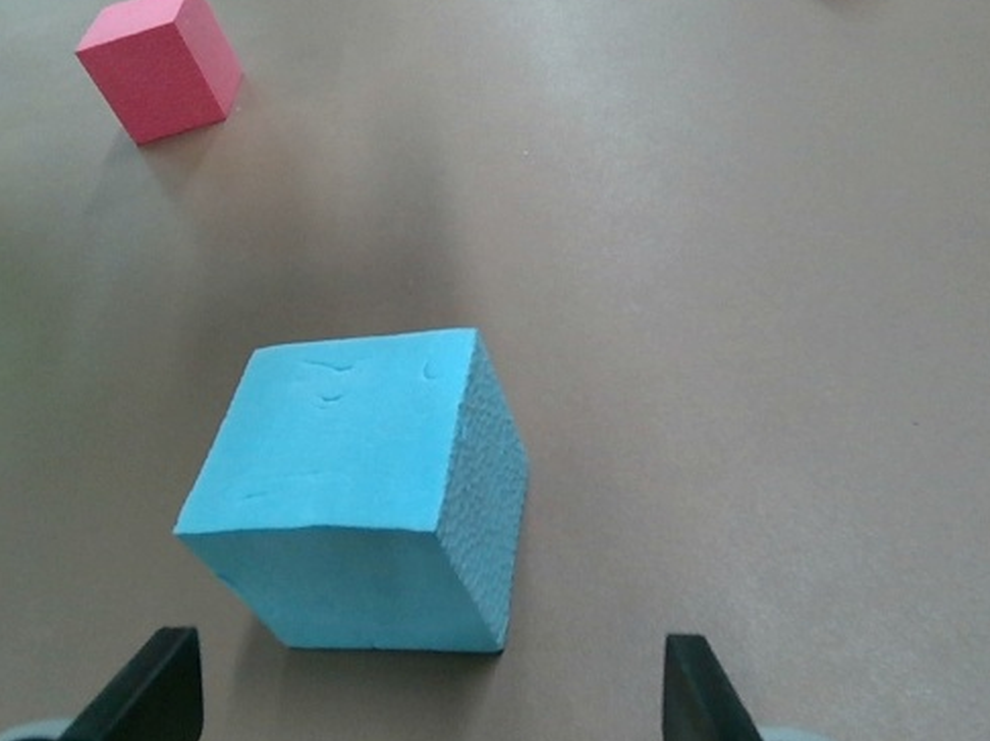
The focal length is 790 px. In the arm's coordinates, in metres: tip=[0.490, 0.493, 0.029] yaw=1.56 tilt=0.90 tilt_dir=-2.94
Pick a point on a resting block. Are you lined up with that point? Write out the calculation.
Resting block: at (353, 503)
Spot straight below the gripper: (486, 711)
Error right in the picture ≈ -0.013 m
Error up in the picture ≈ 0.025 m
Picture right, in the arm's axes = (cos(yaw), sin(yaw)) = (cos(1.56), sin(1.56)) = (0.011, 1.000)
Picture up, in the arm's axes = (-sin(yaw), cos(yaw)) = (-1.000, 0.011)
Move = error right · picture right + error up · picture up = -0.013 · (0.011, 1.000) + 0.025 · (-1.000, 0.011) = (-0.025, -0.013) m
Target = tip + move = (0.490, 0.493) + (-0.025, -0.013) = (0.465, 0.480) m
Distance to move = √((-0.025)² + (-0.013)²) = 0.028 m
Lined up (within 0.02 m)? 0.028 ≥ 0.02, so no
